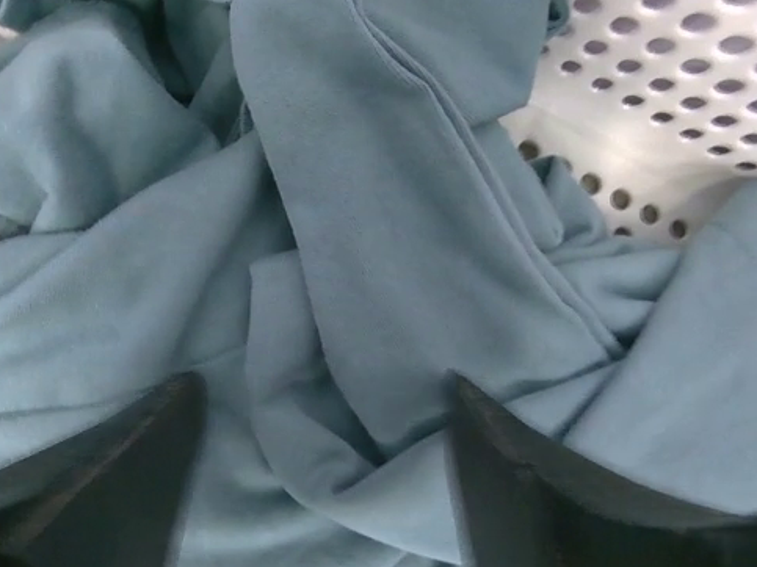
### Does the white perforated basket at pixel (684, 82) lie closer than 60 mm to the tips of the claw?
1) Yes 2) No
2) No

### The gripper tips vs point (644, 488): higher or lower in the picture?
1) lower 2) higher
2) higher

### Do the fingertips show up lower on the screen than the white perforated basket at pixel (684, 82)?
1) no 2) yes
2) yes

